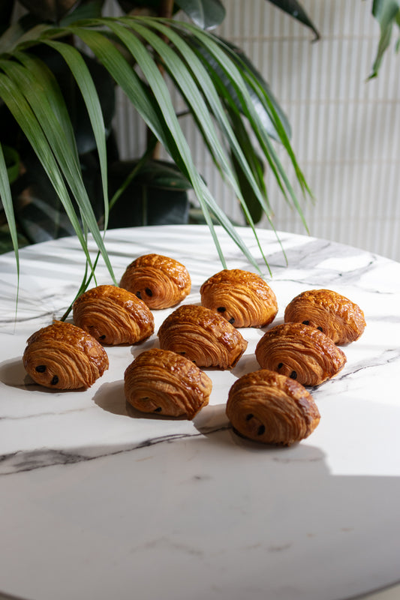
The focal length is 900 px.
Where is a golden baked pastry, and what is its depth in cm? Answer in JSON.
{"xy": [272, 408], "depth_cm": 94.1}
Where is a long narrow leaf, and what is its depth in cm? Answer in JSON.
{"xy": [154, 116], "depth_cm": 106.9}
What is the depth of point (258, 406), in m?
0.943
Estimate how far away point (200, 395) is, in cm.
98.5
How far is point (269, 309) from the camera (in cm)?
118.7
